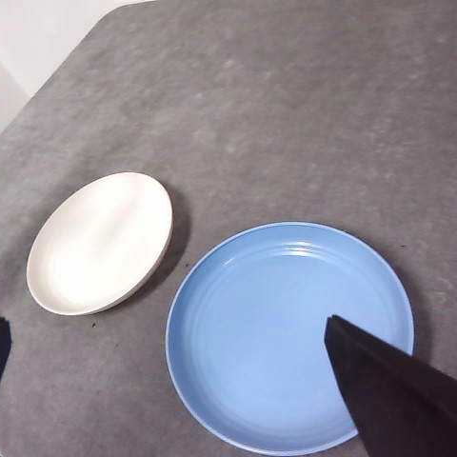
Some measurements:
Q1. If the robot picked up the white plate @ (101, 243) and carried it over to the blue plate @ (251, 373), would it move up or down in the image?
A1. down

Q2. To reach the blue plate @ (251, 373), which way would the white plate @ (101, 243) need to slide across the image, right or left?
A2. right

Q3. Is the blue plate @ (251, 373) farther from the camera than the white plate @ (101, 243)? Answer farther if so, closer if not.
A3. closer

